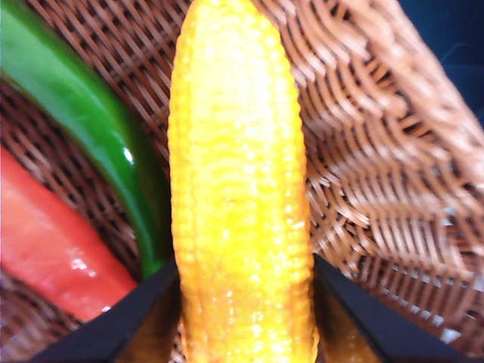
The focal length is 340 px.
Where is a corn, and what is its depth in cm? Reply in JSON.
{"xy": [237, 159], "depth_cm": 9.6}
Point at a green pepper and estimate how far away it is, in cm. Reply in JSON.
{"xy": [41, 66], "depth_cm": 11.5}
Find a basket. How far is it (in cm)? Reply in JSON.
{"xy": [395, 139], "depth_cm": 11.5}
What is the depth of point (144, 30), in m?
0.140
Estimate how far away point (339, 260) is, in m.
0.158
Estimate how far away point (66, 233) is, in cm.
12.5
